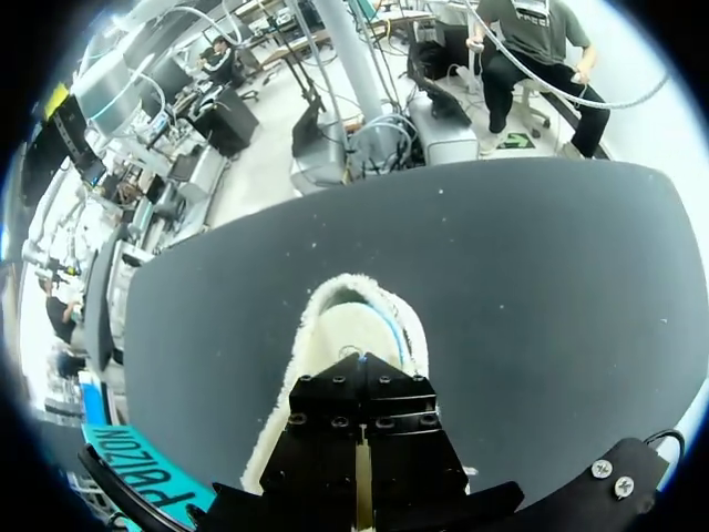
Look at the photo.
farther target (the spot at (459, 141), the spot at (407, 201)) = spot at (459, 141)
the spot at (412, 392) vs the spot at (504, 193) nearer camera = spot at (412, 392)
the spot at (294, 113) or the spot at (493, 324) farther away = spot at (294, 113)
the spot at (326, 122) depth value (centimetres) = 93.6
